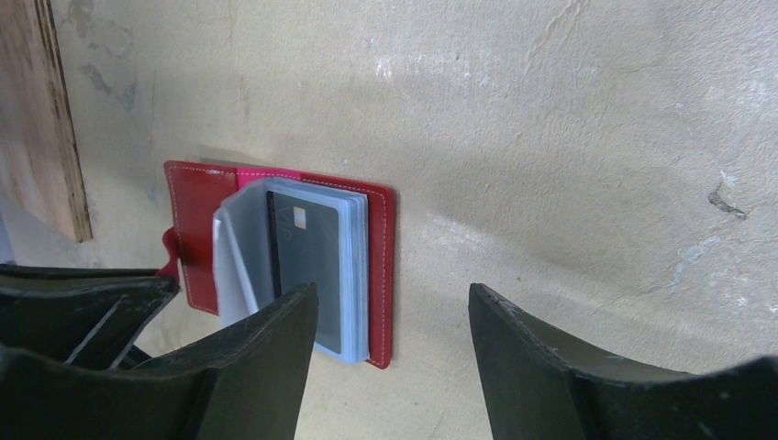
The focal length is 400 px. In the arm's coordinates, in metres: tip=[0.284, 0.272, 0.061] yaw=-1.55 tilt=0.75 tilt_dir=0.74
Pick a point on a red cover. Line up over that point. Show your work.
Red cover: at (201, 182)
Going straight down, the gripper lands at: (445, 257)
Error right in the picture: about -0.150 m
Error up in the picture: about 0.025 m
Picture right, in the arm's axes = (cos(yaw), sin(yaw)) = (cos(-1.55), sin(-1.55)) = (0.021, -1.000)
Picture up, in the arm's axes = (-sin(yaw), cos(yaw)) = (1.000, 0.021)
Move = error right * picture right + error up * picture up = -0.150 * (0.021, -1.000) + 0.025 * (1.000, 0.021) = (0.022, 0.151) m
New position = tip + move = (0.284, 0.272) + (0.022, 0.151) = (0.306, 0.423) m
Distance to move = sqrt(0.022^2 + 0.151^2) = 0.153 m
Lined up before the move (within 0.02 m)? 0.153 >= 0.02, so no
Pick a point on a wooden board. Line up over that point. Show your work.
Wooden board: at (41, 182)
Going straight down, the gripper lands at: (445, 257)
Error right in the picture: about -0.400 m
Error up in the picture: about 0.003 m
Picture right, in the arm's axes = (cos(yaw), sin(yaw)) = (cos(-1.55), sin(-1.55)) = (0.021, -1.000)
Picture up, in the arm's axes = (-sin(yaw), cos(yaw)) = (1.000, 0.021)
Move = error right * picture right + error up * picture up = -0.400 * (0.021, -1.000) + 0.003 * (1.000, 0.021) = (-0.005, 0.400) m
New position = tip + move = (0.284, 0.272) + (-0.005, 0.400) = (0.279, 0.672) m
Distance to move = sqrt((-0.005)^2 + 0.400^2) = 0.400 m
Lined up before the move (within 0.02 m)? 0.400 >= 0.02, so no
